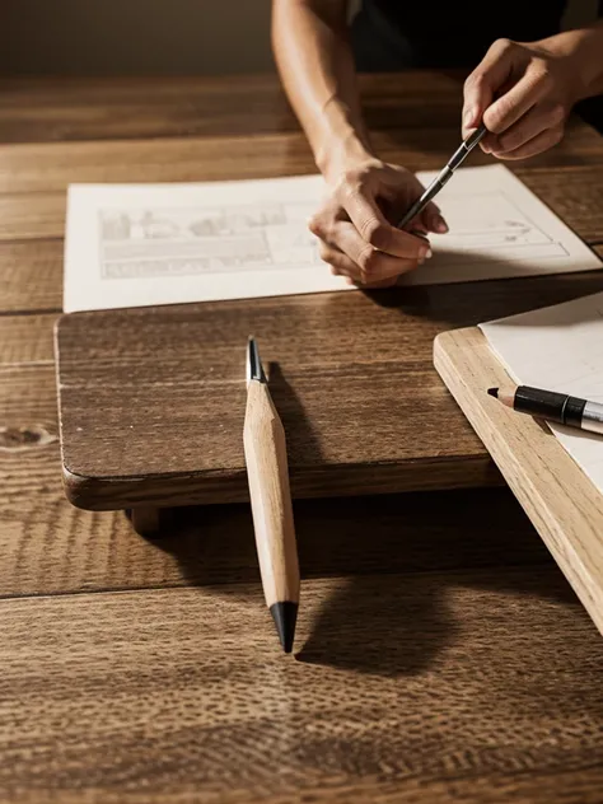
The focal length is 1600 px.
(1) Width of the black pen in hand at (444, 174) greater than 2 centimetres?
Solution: no
